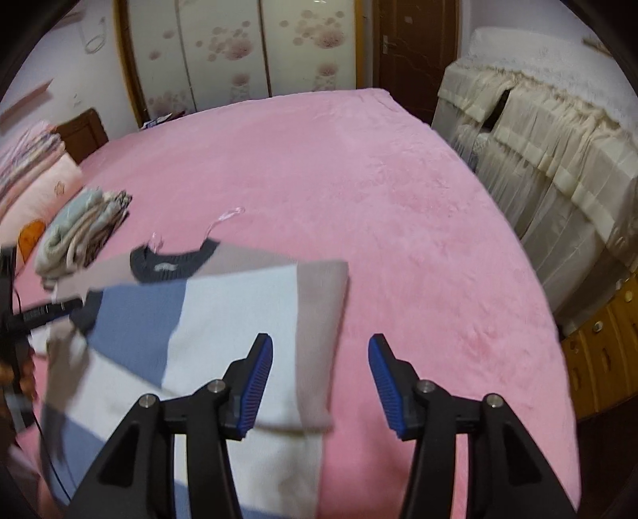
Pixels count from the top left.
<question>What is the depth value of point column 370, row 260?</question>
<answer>around 284 millimetres</answer>
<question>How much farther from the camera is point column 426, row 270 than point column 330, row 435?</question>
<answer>around 95 millimetres</answer>
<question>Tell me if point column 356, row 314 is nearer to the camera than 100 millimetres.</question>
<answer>nope</answer>
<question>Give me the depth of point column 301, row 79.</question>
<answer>around 1478 millimetres</answer>
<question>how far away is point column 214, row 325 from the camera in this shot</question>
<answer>around 236 millimetres</answer>
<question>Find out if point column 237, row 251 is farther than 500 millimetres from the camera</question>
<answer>nope</answer>
